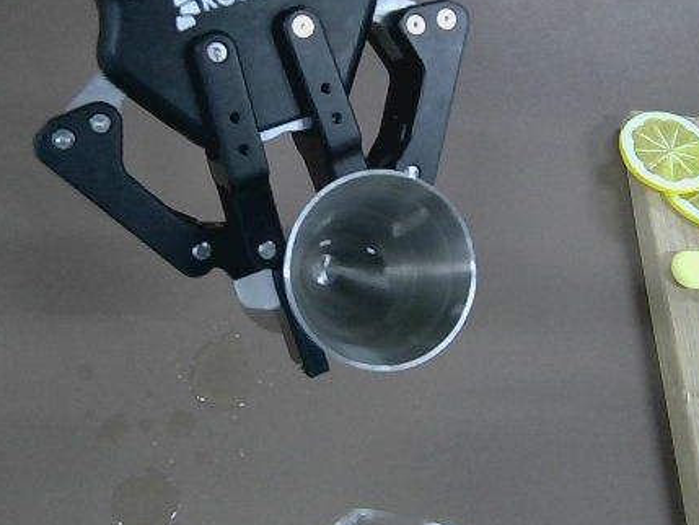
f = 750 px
what depth is the surface at (518, 383) at
Reply in plain English.
Close to 15.9 in.
what depth is the surface at (646, 0) at
Reply in plain English.
Close to 21.2 in.
what depth is the surface at (554, 256) at
Reply in plain English.
Close to 17.3 in.
what depth is the surface at (362, 398) at
Reply in plain English.
Close to 15.2 in.
what depth is the surface at (652, 90) at
Reply in plain English.
Close to 19.9 in.
what depth is the surface at (644, 323) at
Reply in plain English.
Close to 17.0 in.
Tell me the distance between the surface at (518, 383) and the surface at (646, 0). Reply in plain English.
Close to 12.3 in.
Based on this photo, what's the distance between the surface at (652, 90) and the surface at (644, 323)? Reply in plain English.
6.7 in or so.
